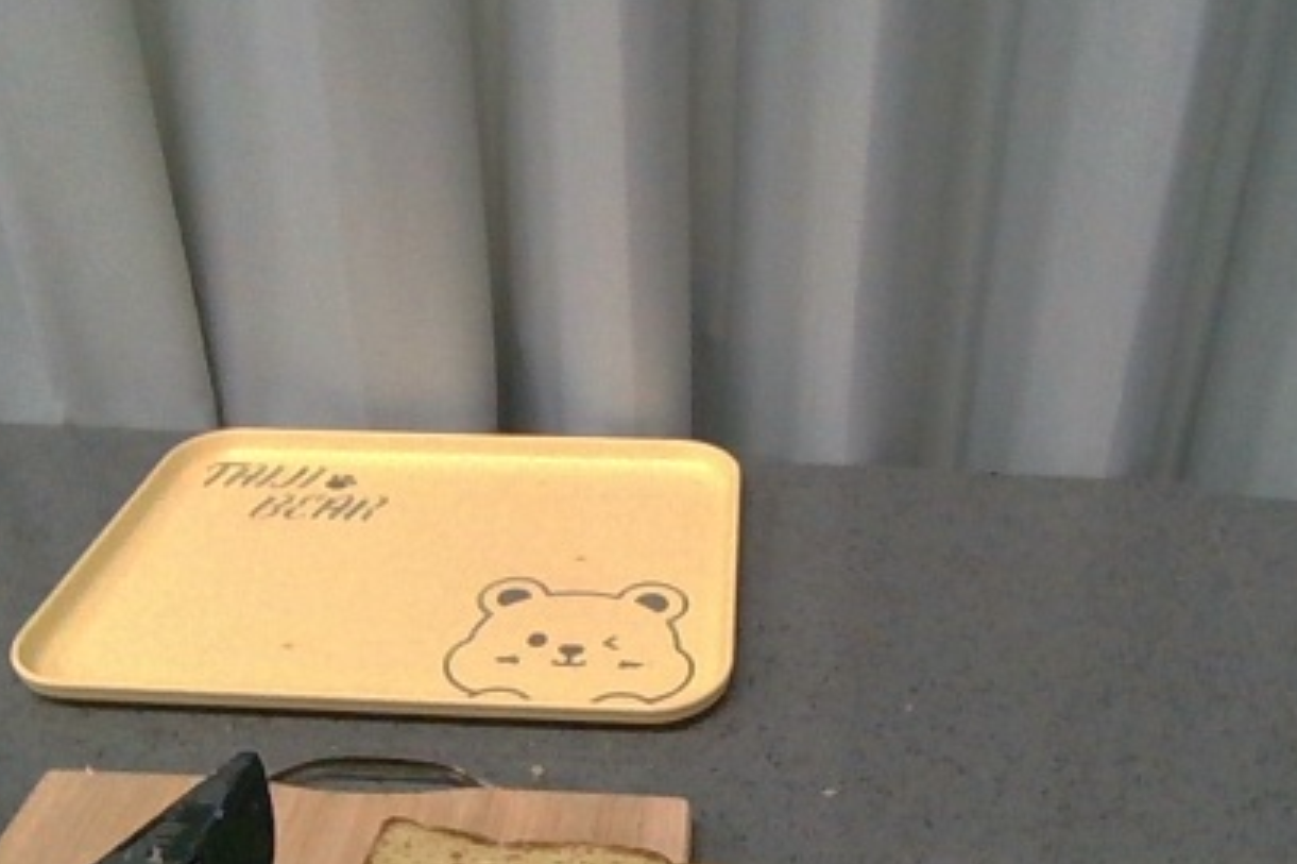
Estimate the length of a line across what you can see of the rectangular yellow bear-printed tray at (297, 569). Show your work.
True span ≈ 31.4 cm
Edge pixels: (77, 562), (733, 584)
Span in the image = √((733 − 77)² + (584 − 562)²) = 656 px
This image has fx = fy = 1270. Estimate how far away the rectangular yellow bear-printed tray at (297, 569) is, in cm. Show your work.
Depth = focal length × true span ÷ span in the image = 1270 × 31.4 ÷ 656 = 60.8 cm
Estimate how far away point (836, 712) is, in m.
0.528
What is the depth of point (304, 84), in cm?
61.5
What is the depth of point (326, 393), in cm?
71.9
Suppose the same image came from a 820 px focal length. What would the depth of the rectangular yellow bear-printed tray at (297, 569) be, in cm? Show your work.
Depth = focal length × true span ÷ span in the image = 820 × 31.4 ÷ 656 = 39.2 cm
